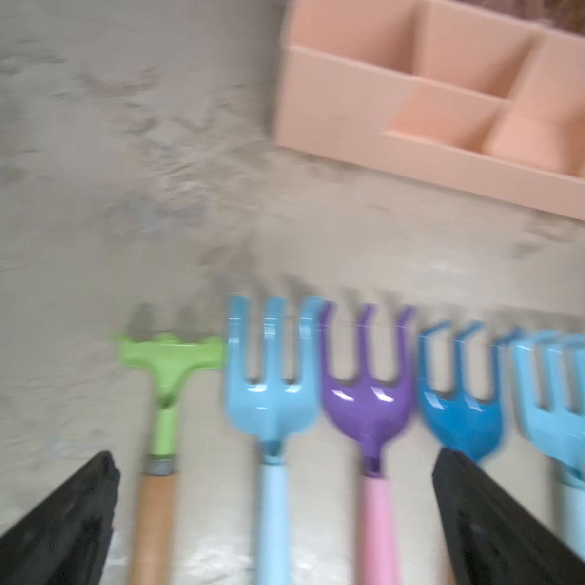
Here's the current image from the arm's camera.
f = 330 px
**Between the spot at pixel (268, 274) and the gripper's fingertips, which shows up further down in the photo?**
the gripper's fingertips

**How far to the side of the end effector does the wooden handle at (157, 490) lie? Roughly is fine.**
7 cm left

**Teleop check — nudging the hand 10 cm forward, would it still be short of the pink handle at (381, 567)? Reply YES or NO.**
NO

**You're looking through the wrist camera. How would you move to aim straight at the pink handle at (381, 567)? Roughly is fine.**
6 cm right, 15 cm down

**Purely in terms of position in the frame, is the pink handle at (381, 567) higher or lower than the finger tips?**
lower

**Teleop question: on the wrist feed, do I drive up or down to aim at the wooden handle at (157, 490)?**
down

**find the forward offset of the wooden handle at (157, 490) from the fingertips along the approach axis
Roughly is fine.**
6 cm

